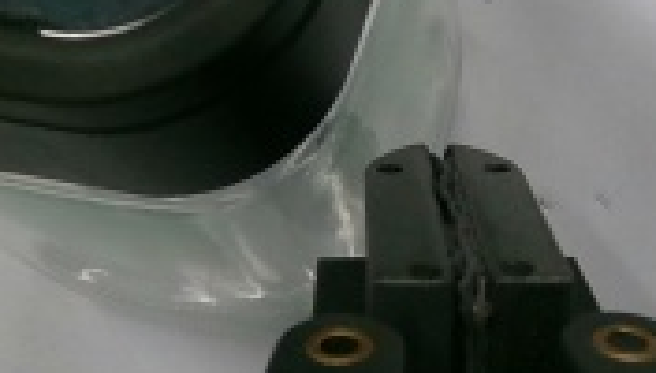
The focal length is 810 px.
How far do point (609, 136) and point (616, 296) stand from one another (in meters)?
0.03

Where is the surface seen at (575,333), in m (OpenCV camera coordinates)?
(0.022, 0.013, 0.070)

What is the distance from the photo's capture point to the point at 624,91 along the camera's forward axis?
0.15m

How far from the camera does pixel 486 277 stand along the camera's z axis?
7.7cm

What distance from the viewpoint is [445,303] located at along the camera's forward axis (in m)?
0.08

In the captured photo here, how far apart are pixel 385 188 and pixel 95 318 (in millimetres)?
78

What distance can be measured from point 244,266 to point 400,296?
2.86 inches

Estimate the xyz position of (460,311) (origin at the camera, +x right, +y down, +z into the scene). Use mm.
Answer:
(13, 12, 79)

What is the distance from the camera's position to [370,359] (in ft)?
0.23

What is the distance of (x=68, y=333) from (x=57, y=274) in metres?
0.01

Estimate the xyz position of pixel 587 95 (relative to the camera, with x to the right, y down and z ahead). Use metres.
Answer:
(0.049, -0.017, 0.150)

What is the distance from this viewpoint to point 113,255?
0.495 feet

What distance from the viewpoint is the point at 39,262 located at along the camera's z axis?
6.12 inches

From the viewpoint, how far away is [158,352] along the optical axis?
14.6 centimetres

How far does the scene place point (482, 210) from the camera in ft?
0.29

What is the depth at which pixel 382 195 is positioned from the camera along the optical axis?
3.66 inches
